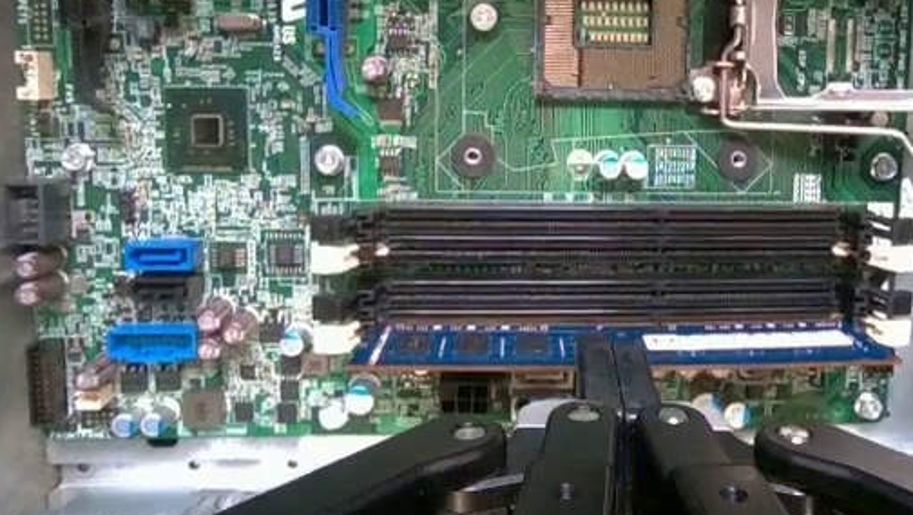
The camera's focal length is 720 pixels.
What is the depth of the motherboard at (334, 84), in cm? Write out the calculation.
True span: about 24.3 cm
Edge pixels: (22, 84), (906, 84)
Apparent span = 906 - 22 = 884 px
Depth = focal length * true span / apparent span = 720 * 24.3 / 884 = 19.8 cm
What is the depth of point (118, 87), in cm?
19.1
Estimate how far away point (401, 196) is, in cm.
19.9
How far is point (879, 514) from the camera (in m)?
0.096
